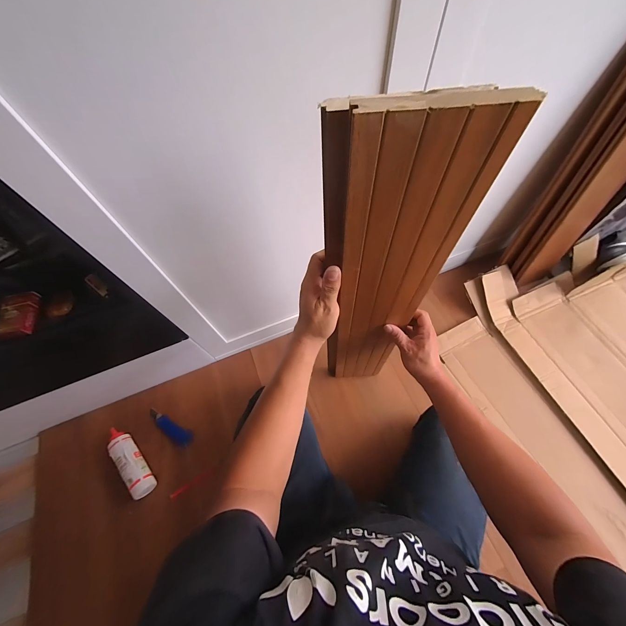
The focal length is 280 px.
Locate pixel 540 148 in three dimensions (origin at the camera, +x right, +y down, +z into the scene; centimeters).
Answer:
(56.3, -40.8, 68.4)

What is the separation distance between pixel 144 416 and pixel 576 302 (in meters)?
1.461

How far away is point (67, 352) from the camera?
2.133 ft

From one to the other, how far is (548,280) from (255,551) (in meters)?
1.222

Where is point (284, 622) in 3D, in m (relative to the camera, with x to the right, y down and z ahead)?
(-0.021, 0.222, 0.202)

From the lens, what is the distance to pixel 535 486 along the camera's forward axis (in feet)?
1.230

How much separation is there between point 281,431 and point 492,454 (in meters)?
0.316

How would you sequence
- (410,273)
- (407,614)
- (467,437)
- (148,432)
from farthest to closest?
(148,432)
(467,437)
(410,273)
(407,614)

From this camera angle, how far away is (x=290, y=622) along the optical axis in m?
0.202

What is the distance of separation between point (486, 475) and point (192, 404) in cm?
78.5

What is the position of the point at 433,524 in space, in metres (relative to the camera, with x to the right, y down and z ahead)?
(0.231, 0.404, 0.539)

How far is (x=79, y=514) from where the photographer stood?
0.775 metres

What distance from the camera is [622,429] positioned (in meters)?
0.780

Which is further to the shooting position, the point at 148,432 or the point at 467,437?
the point at 148,432

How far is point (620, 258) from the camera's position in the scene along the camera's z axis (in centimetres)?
91.4

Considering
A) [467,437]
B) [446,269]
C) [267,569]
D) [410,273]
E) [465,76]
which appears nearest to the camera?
[267,569]

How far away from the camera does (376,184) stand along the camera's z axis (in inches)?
9.74

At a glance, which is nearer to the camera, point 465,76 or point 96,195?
point 96,195

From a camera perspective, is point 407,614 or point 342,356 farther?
point 342,356

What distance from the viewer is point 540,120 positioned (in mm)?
647

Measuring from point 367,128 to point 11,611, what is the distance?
1432 mm

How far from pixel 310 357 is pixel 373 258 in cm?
17.1

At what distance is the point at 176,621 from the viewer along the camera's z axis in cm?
19.7
